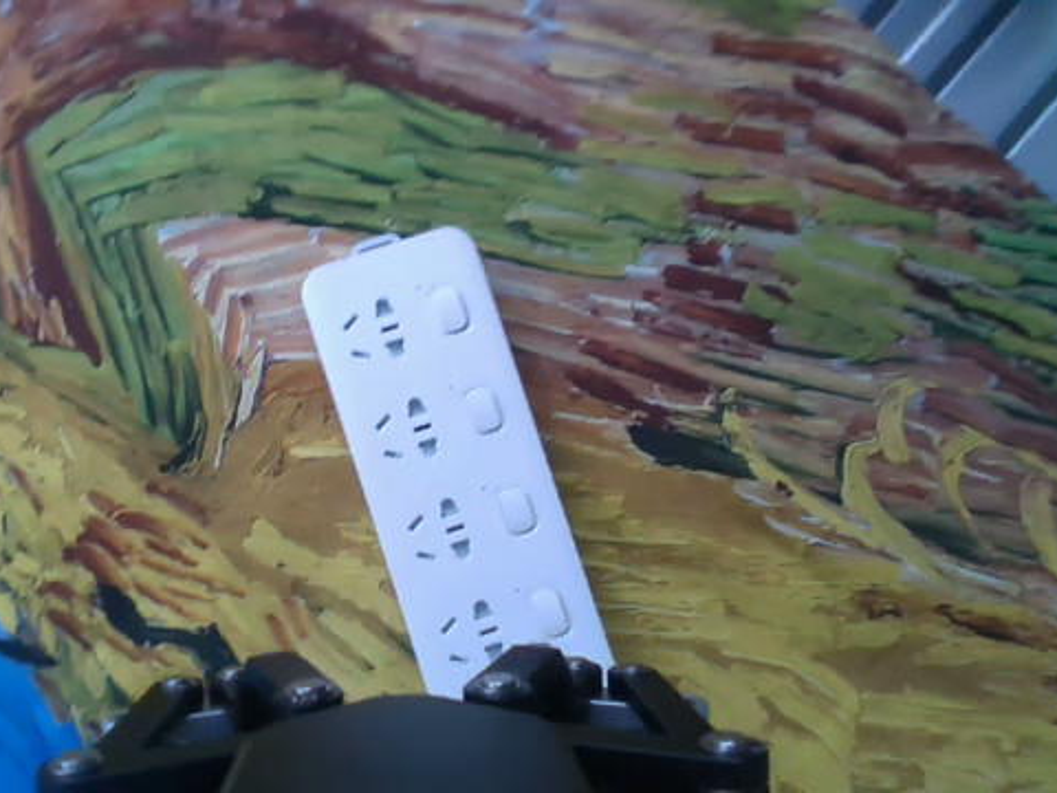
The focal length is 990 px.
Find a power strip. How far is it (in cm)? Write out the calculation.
Position in the image: (401, 309)
Endpoints: (366, 492), (537, 437)
Size in the image = √((537 − 366)² + (492 − 437)²) = 180 px
Real size ≈ 7.0 cm
Depth = focal length × real size ÷ size in the image = 990 × 7.0 ÷ 180 = 38.5 cm
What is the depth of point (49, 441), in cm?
41.0
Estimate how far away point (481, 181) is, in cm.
42.2
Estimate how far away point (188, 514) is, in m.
0.410
